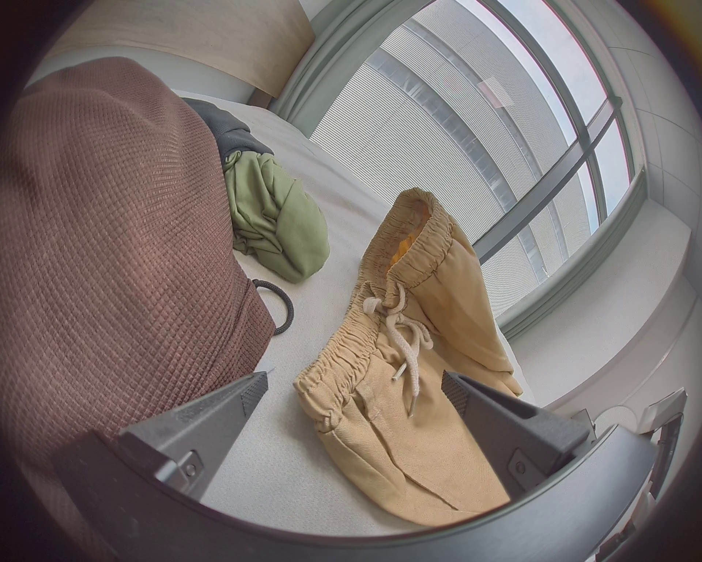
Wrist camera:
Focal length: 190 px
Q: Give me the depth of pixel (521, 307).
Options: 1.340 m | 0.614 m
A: 1.340 m
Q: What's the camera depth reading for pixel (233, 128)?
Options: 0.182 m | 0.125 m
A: 0.125 m
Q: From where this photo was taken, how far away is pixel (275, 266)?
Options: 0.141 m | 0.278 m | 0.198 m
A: 0.141 m
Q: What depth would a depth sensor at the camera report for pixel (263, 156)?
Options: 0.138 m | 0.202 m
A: 0.138 m
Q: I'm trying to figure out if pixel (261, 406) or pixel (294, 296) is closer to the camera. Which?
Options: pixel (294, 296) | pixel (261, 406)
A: pixel (261, 406)
